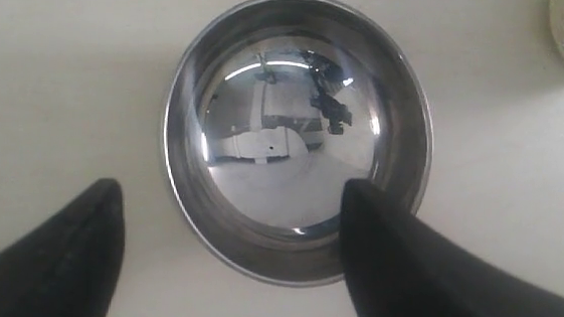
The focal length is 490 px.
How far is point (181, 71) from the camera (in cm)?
22.2
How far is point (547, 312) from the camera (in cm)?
7.0
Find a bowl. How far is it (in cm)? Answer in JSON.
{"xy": [297, 100], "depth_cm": 24.9}
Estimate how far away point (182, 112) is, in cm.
22.6
